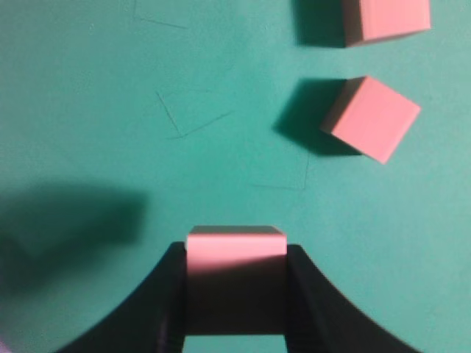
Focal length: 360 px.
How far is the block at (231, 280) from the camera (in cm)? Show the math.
Actual span ≈ 2.9 cm
Opposite edges: (187, 280), (285, 280)
Apparent span = 285 - 187 = 98 px
Depth = focal length * actual span / apparent span = 360 * 2.9 / 98 = 10.7 cm
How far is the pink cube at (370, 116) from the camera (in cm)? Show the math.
Actual span ≈ 3.1 cm
Opposite edges: (353, 147), (388, 87)
Apparent span = sqrt((388 - 353)^2 + (147 - 87)^2) = 69 px
Depth = focal length * actual span / apparent span = 360 * 3.1 / 69 = 16.2 cm
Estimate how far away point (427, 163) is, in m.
0.200
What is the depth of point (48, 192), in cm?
20.9
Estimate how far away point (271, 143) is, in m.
0.200
